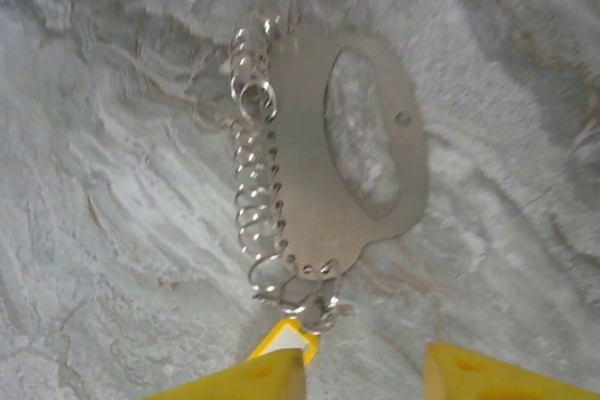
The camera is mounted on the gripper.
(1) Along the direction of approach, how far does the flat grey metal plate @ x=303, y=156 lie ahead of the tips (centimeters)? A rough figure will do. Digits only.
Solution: 15
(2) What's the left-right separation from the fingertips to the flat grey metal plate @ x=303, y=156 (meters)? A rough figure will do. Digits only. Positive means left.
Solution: +0.03
